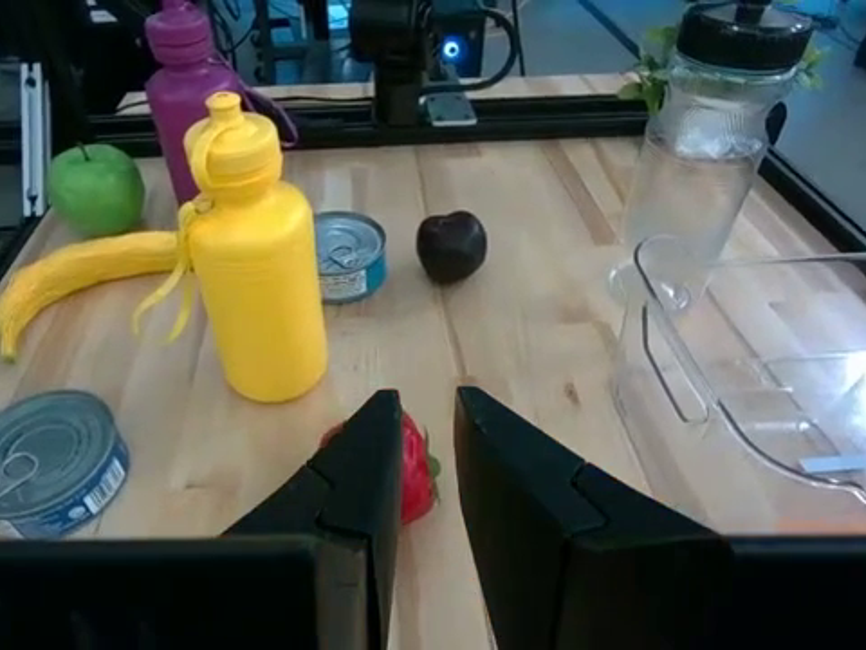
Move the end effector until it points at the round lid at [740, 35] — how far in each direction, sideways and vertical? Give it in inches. 7.3 inches to the right / 3.6 inches up
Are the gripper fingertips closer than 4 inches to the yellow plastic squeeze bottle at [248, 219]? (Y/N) N
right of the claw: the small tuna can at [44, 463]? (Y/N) N
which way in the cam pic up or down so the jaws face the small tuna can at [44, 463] down
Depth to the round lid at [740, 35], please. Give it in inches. 12.6 inches
